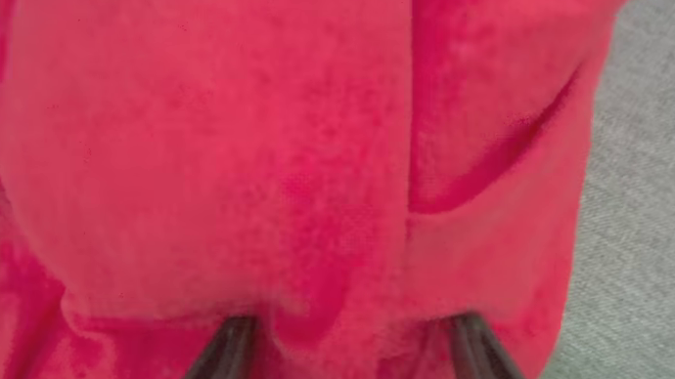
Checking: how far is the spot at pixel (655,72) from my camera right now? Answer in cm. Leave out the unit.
14.4
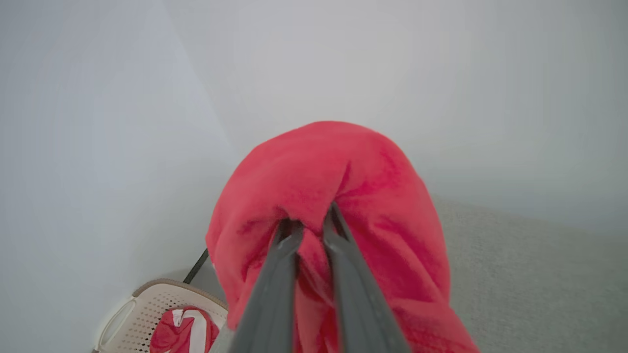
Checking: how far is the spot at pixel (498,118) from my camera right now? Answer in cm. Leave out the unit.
32.6
